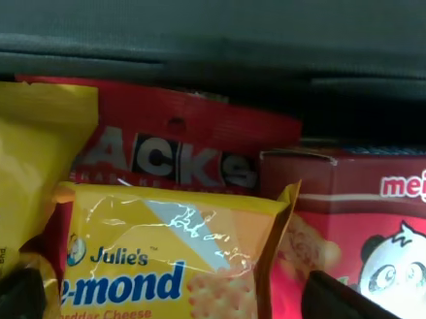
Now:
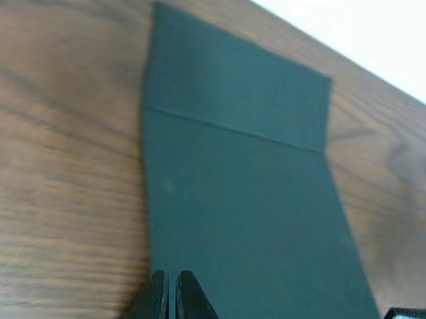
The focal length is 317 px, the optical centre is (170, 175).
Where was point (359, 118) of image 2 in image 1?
out of view
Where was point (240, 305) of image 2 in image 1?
out of view
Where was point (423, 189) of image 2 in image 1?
out of view
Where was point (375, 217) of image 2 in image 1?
out of view
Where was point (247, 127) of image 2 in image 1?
out of view
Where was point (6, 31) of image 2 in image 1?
out of view
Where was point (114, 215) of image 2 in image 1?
out of view
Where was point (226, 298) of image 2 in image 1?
out of view
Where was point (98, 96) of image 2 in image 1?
out of view
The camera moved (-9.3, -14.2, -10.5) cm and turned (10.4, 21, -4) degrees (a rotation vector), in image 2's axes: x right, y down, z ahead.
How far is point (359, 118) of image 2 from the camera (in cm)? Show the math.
Same point in image 1: out of view, so can't triangulate
Depth by eye ≈ 34.7 cm
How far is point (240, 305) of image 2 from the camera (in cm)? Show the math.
Same point in image 1: out of view, so can't triangulate
Depth by eye ≈ 19.7 cm
